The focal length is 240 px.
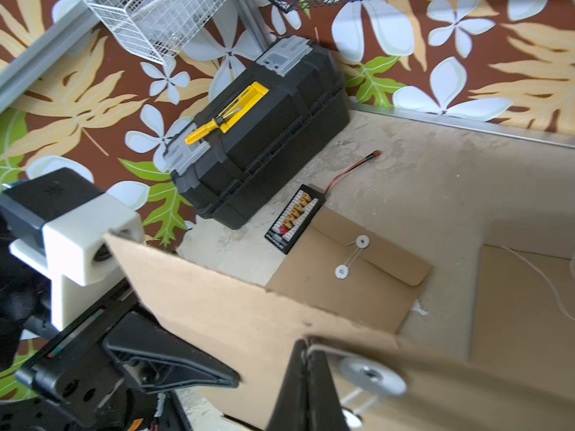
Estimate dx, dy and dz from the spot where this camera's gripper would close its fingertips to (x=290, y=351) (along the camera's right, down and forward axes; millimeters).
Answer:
(-6, 8, 17)

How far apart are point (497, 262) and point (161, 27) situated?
2.065ft

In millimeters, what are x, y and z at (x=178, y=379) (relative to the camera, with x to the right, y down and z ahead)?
(-75, 105, 173)

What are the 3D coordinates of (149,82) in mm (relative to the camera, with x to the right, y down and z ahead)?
(-300, -273, 556)

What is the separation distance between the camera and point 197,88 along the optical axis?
2.051 ft

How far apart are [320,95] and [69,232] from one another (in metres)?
0.486

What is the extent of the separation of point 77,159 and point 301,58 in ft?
1.614

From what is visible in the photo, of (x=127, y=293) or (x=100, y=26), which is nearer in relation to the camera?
(x=127, y=293)

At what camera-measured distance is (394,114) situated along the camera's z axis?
54.8 centimetres

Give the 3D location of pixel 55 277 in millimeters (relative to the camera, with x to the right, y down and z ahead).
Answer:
(-113, 28, 127)

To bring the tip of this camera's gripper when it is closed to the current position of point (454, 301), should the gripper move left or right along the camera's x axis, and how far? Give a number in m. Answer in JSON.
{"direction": "right", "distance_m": 0.234}

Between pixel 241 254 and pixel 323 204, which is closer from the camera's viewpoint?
pixel 323 204

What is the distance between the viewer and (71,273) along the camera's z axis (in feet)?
0.395

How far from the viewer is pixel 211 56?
61.9 cm

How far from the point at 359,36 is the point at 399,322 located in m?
0.516

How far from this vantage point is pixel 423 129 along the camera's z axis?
485 mm

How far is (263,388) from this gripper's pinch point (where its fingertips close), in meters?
0.083

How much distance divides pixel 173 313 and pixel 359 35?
572 millimetres

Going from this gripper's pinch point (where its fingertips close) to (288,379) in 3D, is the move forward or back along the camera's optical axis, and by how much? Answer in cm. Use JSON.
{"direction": "back", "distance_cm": 2.2}

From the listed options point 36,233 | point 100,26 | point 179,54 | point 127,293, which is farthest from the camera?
point 179,54

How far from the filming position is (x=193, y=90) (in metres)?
0.621

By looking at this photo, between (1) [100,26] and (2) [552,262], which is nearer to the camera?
(2) [552,262]

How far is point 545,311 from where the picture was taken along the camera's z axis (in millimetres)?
280

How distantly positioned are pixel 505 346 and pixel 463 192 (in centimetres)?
22.1

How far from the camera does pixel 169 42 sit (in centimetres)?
42.5

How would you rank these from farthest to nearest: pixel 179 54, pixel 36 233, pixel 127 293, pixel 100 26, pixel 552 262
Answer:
pixel 179 54
pixel 100 26
pixel 552 262
pixel 127 293
pixel 36 233

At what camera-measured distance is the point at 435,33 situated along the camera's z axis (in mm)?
392
